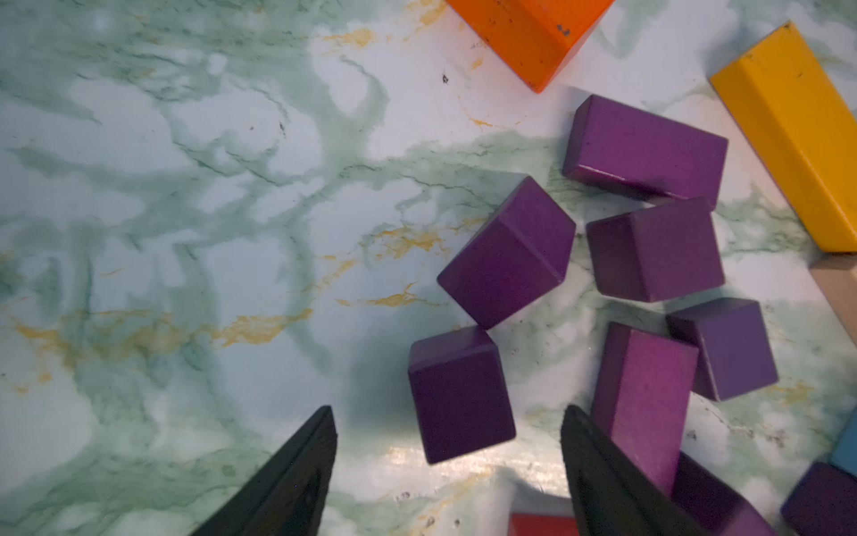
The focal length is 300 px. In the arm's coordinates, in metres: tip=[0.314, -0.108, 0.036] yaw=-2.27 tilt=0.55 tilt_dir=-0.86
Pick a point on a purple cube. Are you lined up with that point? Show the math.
Purple cube: at (464, 386)
Spot straight below the gripper: (443, 420)
Offset right in the picture ≈ 0.007 m
Offset up in the picture ≈ 0.010 m
Picture right, in the arm's axes = (cos(yaw), sin(yaw)) = (cos(-2.27), sin(-2.27)) = (-0.644, -0.765)
Picture up, in the arm's axes = (-sin(yaw), cos(yaw)) = (0.765, -0.644)
Move = offset right × picture right + offset up × picture up = 0.007 × (-0.644, -0.765) + 0.010 × (0.765, -0.644) = (0.003, -0.012) m
Goal = tip + move = (0.314, -0.108) + (0.003, -0.012) = (0.317, -0.120) m
Length of the move = √(0.003² + (-0.012)²) = 0.012 m
Lined up (within 0.02 m)? 0.012 < 0.02, so yes
